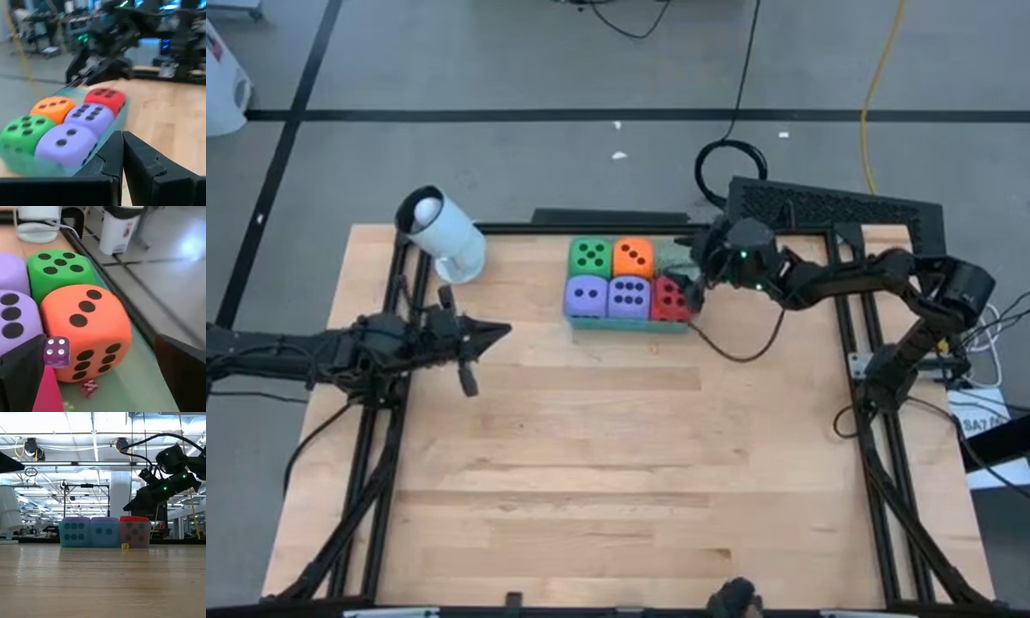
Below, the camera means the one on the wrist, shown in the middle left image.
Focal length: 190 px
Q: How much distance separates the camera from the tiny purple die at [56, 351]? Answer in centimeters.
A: Around 9.7 cm
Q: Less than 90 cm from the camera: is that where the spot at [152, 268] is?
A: No
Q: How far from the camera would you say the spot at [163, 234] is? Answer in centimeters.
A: Around 313.8 cm
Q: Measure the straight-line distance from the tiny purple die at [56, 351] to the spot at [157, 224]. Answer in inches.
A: Around 152.6 in
